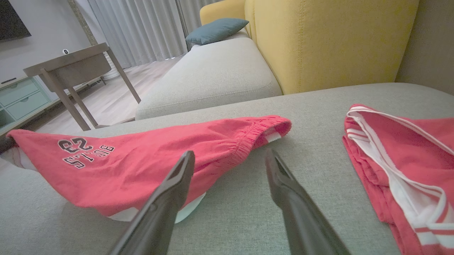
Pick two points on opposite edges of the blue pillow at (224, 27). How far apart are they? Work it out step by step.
Physical span ≈ 53.0 cm
Endpoints: (190, 42), (243, 19)
Span in the image = √((243 − 190)² + (42 − 19)²) = 58 px
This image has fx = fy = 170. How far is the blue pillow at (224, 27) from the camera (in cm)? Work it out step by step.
Depth = focal length × physical span / span in the image = 170 × 53.0 / 58 = 155.3 cm
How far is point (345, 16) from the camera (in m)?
0.39
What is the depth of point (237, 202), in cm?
20.0
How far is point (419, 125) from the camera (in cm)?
19.7
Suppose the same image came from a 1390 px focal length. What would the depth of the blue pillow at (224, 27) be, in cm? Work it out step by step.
Depth = focal length × physical span / span in the image = 1390 × 53.0 / 58 = 1270.2 cm
